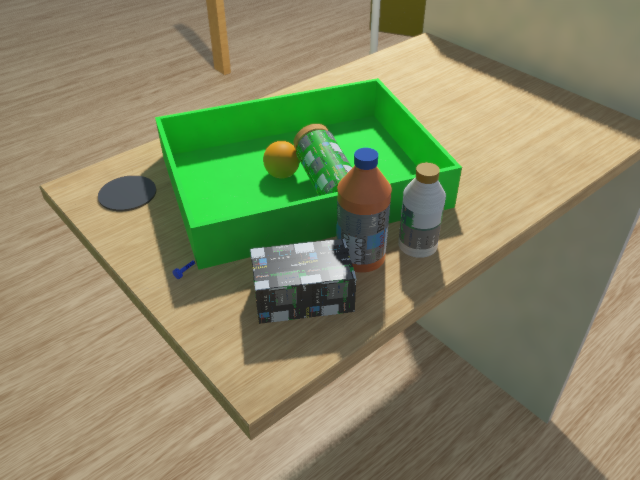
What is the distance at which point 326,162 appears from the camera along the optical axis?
90.5 cm

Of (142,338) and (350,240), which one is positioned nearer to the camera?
(350,240)

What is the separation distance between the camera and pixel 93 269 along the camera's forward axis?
220.9 cm

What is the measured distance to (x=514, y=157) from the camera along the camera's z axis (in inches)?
41.70

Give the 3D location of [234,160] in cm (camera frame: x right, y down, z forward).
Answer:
(-14.5, -13.5, 104.9)

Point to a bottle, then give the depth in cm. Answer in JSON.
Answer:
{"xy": [364, 211], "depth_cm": 77.9}

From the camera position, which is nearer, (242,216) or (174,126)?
(242,216)

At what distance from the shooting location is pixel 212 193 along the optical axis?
98.0cm

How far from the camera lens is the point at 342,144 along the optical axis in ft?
3.562

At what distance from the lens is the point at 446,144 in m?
1.090

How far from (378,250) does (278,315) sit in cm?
16.3

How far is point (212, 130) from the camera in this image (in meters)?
1.060

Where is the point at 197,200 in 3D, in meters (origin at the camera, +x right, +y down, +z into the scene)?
(-0.191, -0.062, 0.966)

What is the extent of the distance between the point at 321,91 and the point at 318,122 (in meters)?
0.061

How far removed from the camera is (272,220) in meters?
0.844

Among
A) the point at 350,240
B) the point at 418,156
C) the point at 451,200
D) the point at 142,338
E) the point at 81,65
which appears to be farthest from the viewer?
the point at 81,65

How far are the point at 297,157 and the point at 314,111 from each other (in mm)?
160

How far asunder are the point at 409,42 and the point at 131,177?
2.415ft
